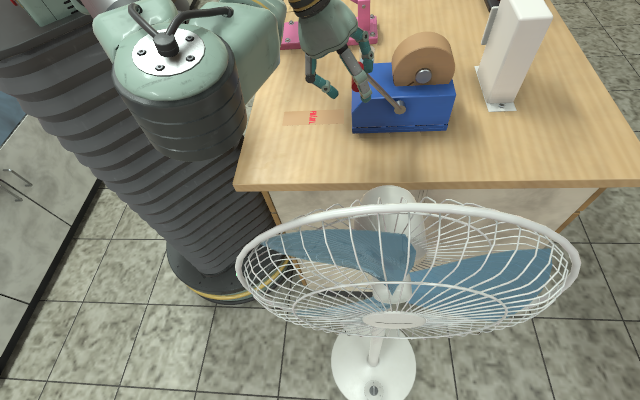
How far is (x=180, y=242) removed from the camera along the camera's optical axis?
104.9 centimetres

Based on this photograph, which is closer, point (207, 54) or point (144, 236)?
point (207, 54)

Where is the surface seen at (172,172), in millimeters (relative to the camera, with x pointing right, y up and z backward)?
(-379, 71, -847)

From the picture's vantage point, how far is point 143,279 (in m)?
1.588

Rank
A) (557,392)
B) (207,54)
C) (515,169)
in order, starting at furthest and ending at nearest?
(557,392)
(515,169)
(207,54)

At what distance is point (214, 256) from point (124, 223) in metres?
0.911

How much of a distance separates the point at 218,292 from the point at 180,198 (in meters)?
0.495

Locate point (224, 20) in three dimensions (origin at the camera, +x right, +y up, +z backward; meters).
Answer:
(-0.084, 0.157, -0.289)

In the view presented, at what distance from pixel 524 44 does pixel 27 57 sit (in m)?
0.875

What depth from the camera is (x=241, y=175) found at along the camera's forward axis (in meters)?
0.729

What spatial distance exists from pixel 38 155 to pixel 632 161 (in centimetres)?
212.1

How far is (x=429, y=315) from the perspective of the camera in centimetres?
39.9

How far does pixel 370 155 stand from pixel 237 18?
47.2 centimetres

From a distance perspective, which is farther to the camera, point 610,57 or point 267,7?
point 610,57

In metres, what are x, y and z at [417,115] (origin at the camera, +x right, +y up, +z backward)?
(0.208, 0.180, -0.704)

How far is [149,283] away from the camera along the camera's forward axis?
1.573 metres

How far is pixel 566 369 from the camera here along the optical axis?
120.4cm

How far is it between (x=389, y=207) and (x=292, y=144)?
0.522m

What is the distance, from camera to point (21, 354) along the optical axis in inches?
57.14

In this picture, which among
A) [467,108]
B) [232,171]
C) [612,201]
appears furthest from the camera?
[612,201]

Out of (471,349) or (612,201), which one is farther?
(612,201)

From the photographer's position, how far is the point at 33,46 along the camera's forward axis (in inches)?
20.42

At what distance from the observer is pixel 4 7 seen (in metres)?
0.587
